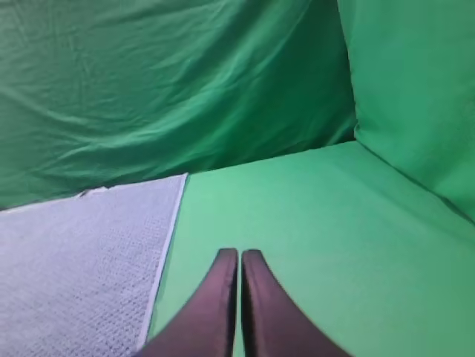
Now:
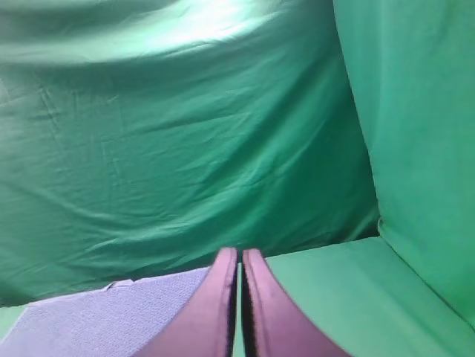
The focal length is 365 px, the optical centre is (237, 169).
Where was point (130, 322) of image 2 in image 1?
[100, 216]
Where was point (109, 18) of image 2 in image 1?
out of view
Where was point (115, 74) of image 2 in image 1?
out of view
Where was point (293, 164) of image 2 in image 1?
[271, 63]
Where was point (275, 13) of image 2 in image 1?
out of view
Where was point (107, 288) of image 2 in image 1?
[79, 196]
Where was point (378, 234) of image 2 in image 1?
[354, 139]
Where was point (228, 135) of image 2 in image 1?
[203, 29]
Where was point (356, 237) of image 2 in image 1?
[333, 143]
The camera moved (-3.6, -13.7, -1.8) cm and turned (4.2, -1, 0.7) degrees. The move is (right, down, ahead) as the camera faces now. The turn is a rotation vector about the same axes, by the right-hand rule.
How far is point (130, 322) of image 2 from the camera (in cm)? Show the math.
Match in image 1: (100, 216)
Lens distortion: small
With the camera's turn undone = (100, 216) rotated by (-4.2, 1, -0.7) degrees = (106, 245)
Shift in y = 245 − 322 = -77 px
Pixels from centre = 245 − 169 = 76 px
Depth = (focal length × move down − pixels from centre × move ahead) ÷ shift = (365 × (-13.7) − 76 × (-1.8)) ÷ (-77) = (-5000.5 − (-136.8)) ÷ (-77) = -4863.7 ÷ (-77) = 63.2 cm
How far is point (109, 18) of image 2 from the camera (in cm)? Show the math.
Match in image 1: out of view, so can't triangulate
Depth ≈ 64.4 cm
